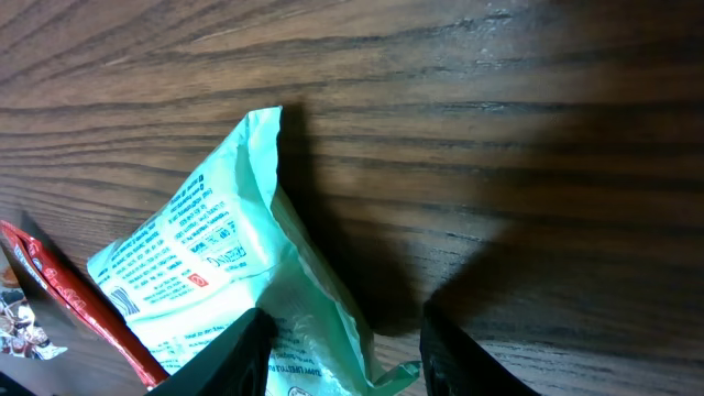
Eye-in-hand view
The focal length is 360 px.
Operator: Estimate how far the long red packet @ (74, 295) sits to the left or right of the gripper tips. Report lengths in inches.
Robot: Left 6 in
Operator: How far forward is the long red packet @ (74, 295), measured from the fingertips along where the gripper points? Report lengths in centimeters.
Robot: 8 cm
